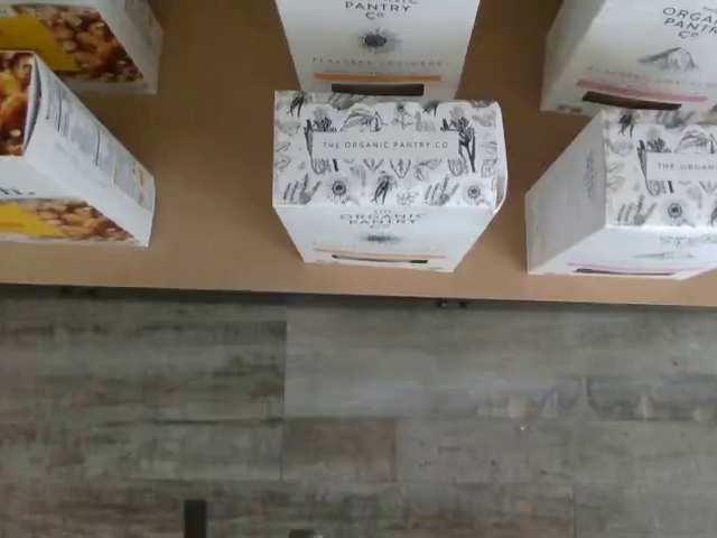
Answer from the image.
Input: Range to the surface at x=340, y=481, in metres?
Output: 0.577 m
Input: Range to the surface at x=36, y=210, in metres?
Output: 0.424 m
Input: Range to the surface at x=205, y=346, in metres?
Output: 0.597 m
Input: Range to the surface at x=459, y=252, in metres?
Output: 0.463 m
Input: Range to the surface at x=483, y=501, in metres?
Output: 0.573 m
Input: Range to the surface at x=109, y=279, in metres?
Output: 0.533 m
